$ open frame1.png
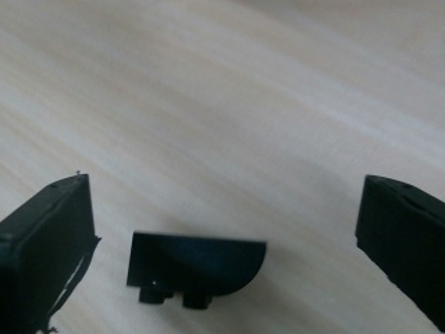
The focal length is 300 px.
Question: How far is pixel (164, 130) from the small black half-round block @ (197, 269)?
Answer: 77 mm

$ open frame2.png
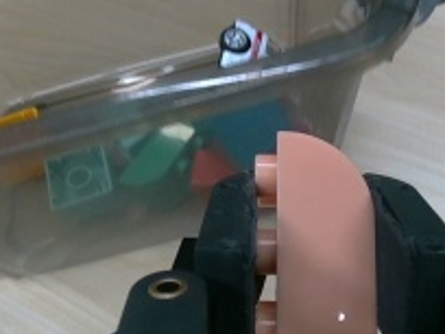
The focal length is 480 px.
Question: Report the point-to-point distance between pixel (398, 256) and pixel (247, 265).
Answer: 25 mm

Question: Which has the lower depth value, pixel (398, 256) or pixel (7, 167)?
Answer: pixel (398, 256)

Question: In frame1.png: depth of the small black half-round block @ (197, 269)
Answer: 102 mm

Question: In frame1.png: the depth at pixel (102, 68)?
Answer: 167 mm

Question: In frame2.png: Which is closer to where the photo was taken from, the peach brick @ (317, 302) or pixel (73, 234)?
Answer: the peach brick @ (317, 302)

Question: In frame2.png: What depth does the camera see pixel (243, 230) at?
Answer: 81 mm

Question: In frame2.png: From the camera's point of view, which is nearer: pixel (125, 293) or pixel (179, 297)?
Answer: pixel (179, 297)

